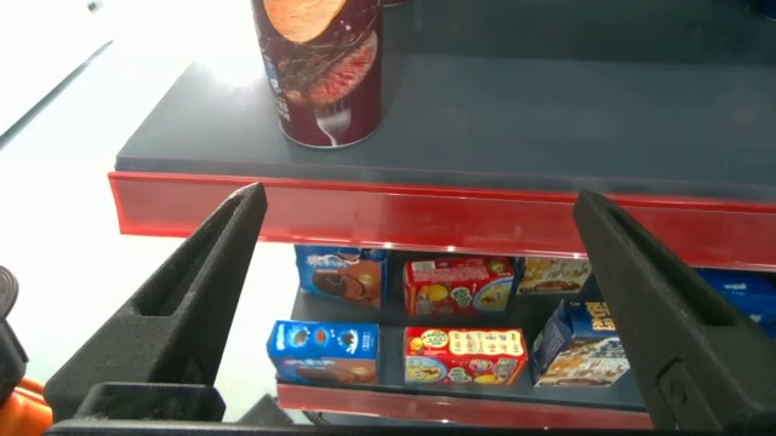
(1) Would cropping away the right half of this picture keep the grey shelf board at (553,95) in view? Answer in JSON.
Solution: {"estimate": "no"}
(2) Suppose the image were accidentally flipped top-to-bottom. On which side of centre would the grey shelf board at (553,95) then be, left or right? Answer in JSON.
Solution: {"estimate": "right"}
